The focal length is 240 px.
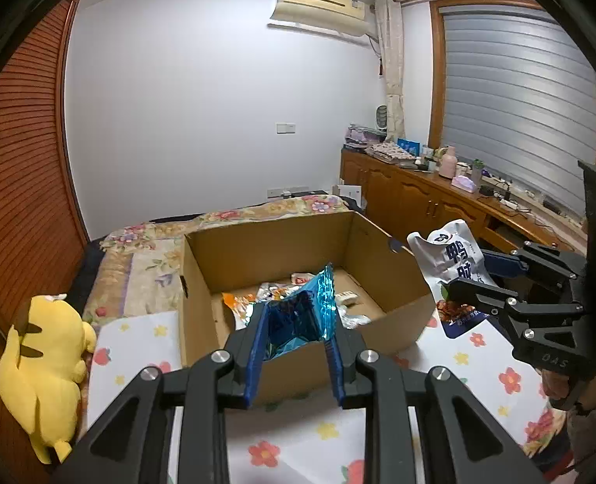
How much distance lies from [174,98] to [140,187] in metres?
0.772

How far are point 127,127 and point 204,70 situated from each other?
736 millimetres

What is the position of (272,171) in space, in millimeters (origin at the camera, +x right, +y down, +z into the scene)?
(-233, -637, 2089)

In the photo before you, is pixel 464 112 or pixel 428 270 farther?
pixel 464 112

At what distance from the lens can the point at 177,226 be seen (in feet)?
3.837

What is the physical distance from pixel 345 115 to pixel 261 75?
889 millimetres

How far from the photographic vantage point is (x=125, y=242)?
3.094 feet

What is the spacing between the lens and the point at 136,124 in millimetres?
1376

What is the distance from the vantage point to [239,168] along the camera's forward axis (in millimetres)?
1951

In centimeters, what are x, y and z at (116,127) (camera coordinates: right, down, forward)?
(-140.5, -90.5, 129.6)

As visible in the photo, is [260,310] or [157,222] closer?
[260,310]

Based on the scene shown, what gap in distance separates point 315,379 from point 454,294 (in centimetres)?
17.6

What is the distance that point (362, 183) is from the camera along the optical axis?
2.058 meters

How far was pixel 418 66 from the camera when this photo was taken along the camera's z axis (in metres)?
1.467

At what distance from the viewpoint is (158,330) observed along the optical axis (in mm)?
315

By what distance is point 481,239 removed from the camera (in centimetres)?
109.8

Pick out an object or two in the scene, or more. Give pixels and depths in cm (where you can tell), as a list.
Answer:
- open cardboard box (206, 272): 37.3 cm
- strawberry-and-flower sheet (299, 439): 19.7 cm
- shiny blue snack packet (303, 314): 11.0 cm
- yellow plush toy (42, 364)

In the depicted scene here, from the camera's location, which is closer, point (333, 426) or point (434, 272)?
point (434, 272)
